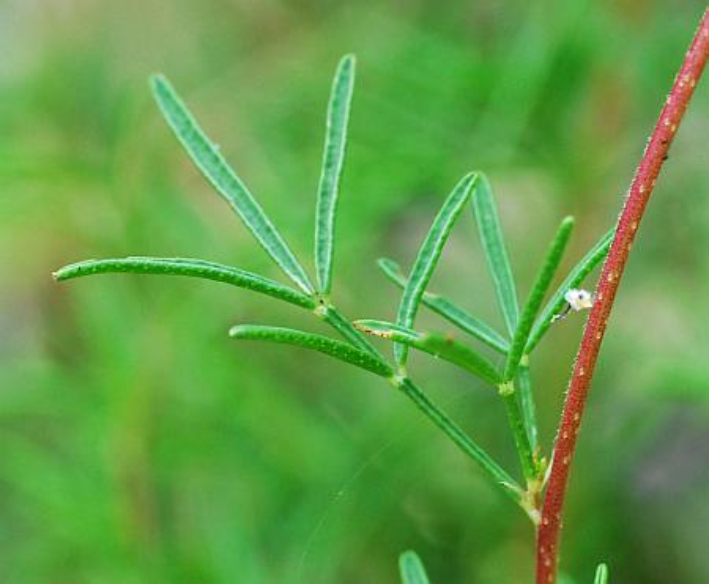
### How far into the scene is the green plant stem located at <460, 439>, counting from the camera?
9.0 centimetres

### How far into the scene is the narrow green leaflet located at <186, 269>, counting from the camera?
8.8 centimetres

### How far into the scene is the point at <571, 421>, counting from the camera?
8.4 centimetres

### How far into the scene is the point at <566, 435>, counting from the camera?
8.5 centimetres

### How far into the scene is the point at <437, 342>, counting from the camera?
8.2 centimetres

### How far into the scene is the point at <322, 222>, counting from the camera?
9.7 centimetres

